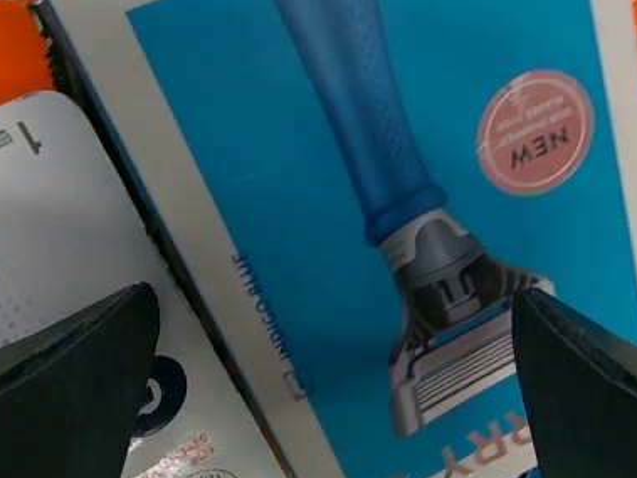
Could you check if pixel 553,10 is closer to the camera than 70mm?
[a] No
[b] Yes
a
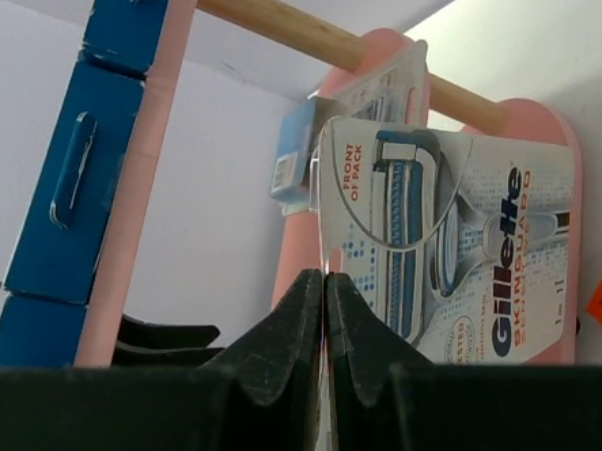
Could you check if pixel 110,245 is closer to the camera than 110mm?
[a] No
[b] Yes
a
